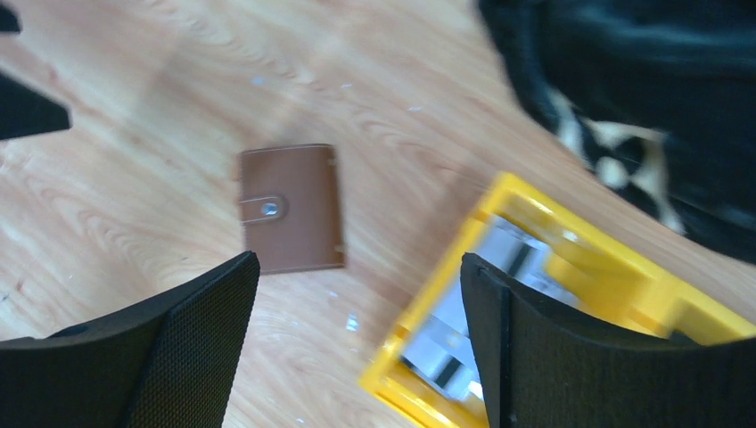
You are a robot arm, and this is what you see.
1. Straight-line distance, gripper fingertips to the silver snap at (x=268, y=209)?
Approx. 0.178 m
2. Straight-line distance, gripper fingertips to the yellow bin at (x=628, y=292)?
Approx. 0.197 m
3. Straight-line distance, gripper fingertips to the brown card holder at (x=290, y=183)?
Approx. 0.180 m
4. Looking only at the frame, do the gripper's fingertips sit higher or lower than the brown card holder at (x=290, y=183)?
Lower
